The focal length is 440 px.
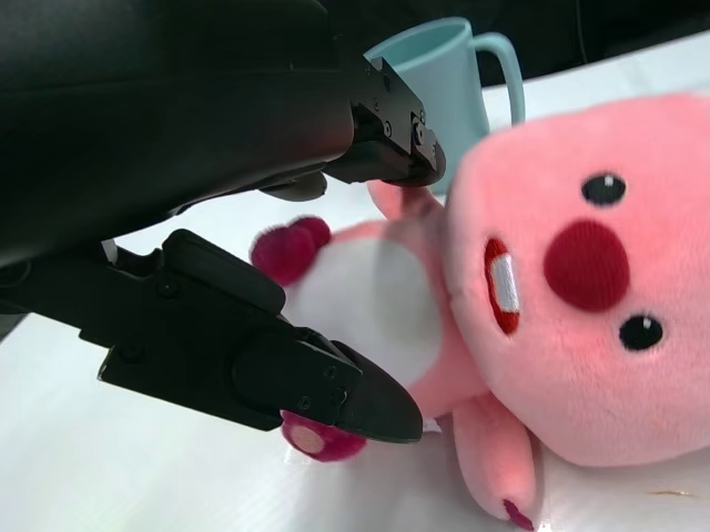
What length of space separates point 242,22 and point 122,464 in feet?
0.840

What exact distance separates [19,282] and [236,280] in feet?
0.120

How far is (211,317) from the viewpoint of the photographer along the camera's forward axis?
8.6cm

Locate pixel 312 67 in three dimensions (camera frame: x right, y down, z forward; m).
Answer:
(-0.009, -0.036, 0.079)

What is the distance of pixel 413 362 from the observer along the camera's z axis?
0.452 feet

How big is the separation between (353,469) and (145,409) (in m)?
0.151

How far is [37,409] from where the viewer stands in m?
0.313

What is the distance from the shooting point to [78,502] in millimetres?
233

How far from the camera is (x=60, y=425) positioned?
289 mm

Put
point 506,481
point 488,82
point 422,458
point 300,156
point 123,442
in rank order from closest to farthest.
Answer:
point 300,156 < point 506,481 < point 422,458 < point 123,442 < point 488,82

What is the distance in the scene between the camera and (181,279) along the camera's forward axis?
0.083 metres

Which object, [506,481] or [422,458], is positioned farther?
[422,458]

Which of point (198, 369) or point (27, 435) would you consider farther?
point (27, 435)

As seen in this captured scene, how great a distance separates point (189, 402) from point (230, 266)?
2.8cm

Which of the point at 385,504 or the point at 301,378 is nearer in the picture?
the point at 301,378

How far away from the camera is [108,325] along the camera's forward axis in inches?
2.99

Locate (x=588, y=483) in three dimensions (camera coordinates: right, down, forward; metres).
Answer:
(0.080, 0.076, 0.153)

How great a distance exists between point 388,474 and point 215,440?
0.100 m

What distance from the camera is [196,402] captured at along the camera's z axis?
0.085 metres

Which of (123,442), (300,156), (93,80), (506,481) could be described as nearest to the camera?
(93,80)

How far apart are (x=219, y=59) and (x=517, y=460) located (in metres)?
0.143

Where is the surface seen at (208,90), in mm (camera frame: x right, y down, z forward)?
(-21, -25, 61)

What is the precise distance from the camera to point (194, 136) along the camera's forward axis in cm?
6.1
